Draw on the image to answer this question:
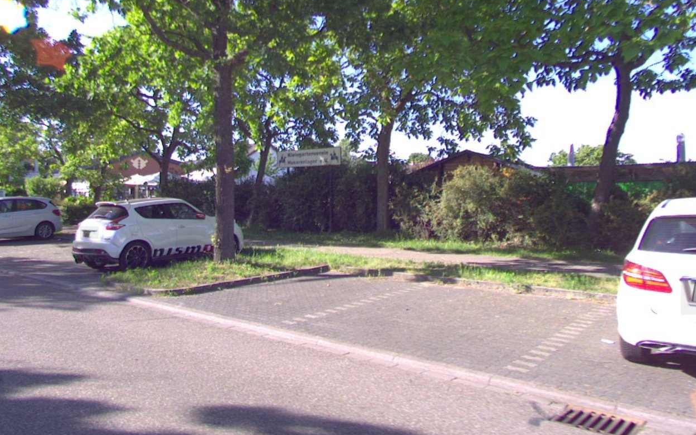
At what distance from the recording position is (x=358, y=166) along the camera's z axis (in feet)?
66.4

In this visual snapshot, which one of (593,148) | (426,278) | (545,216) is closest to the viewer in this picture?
(426,278)

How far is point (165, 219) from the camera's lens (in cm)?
1182

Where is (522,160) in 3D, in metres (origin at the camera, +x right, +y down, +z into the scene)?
(5.75, -1.84, 18.88)

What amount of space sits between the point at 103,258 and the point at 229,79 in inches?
170

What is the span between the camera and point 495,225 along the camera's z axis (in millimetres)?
16354

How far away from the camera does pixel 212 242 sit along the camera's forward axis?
10978 mm

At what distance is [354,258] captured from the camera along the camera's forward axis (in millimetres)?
12811

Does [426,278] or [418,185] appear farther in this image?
[418,185]

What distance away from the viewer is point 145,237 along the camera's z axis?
37.5 feet

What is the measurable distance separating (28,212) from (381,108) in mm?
13349

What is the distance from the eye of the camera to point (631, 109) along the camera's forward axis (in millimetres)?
14165

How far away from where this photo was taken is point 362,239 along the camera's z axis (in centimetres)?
1777

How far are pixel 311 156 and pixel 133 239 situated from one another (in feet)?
31.0

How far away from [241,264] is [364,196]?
25.5 ft

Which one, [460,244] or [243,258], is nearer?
[243,258]

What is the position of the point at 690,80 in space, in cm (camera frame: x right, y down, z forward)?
(1058, -415, 1796)

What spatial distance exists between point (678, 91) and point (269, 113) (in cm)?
1282

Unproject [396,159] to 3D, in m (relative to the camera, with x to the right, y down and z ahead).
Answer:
(1.76, -2.08, 20.58)

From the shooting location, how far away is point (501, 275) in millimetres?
10481

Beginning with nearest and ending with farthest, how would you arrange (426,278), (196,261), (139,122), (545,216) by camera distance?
1. (426,278)
2. (196,261)
3. (545,216)
4. (139,122)

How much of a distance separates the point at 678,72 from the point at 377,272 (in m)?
12.8
